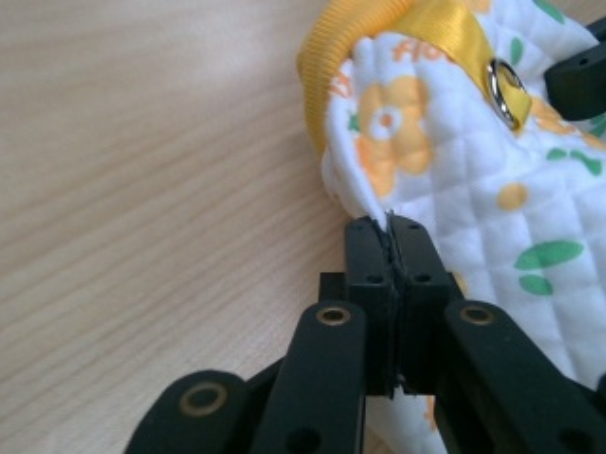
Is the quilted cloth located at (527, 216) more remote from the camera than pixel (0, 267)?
No.

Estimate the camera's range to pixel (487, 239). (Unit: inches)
Estimated at 3.5 inches.

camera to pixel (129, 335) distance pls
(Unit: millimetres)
Estimated at 140 millimetres.

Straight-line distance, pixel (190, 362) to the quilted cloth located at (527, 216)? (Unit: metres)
About 0.110 metres.

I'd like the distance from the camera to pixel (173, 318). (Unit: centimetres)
Depth: 14.4 centimetres.

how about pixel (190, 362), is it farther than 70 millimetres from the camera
Yes.

